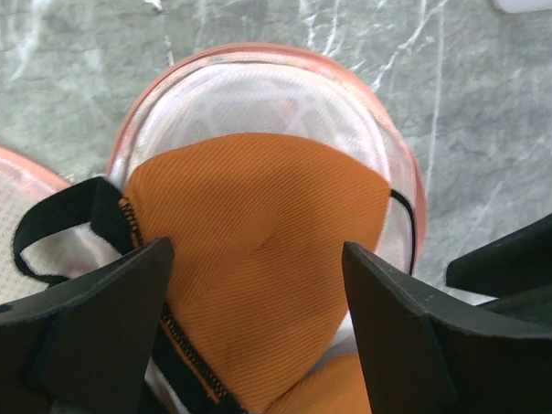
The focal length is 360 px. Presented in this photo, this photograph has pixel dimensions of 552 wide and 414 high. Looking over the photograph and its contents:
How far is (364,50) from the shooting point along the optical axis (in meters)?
0.24

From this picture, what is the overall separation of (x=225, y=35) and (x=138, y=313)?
16.2 centimetres

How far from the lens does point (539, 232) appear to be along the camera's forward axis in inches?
5.87

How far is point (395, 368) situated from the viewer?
0.288 feet

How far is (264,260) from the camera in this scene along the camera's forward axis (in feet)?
0.58

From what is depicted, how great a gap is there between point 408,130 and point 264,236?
0.490 feet

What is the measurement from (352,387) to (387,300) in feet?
0.36

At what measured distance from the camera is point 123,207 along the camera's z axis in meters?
0.14

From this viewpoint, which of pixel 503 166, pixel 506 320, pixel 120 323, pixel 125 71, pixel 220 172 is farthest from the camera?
pixel 503 166

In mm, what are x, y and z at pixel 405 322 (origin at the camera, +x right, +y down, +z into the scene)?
(29, 26, 82)

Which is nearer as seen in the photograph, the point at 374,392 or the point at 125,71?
the point at 374,392

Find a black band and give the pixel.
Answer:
[63, 219]

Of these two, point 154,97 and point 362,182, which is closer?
point 154,97

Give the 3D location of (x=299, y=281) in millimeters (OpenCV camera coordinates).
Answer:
(12, 37, 179)

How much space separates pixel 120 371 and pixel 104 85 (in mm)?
139

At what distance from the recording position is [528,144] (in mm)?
322

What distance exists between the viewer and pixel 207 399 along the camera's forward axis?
0.15 metres

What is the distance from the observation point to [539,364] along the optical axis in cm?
4.6
